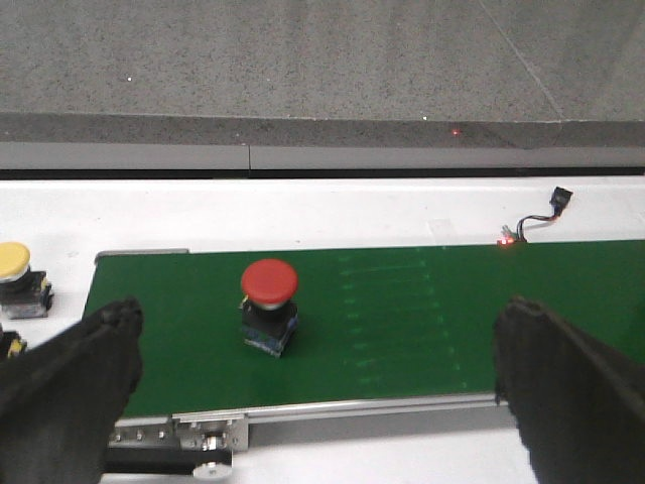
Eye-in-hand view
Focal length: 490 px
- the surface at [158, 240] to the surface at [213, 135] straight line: 13.1cm
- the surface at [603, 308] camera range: 43.0cm
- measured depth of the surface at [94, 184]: 58.4cm
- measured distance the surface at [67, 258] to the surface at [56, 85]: 19.8cm
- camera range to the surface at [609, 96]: 63.3cm
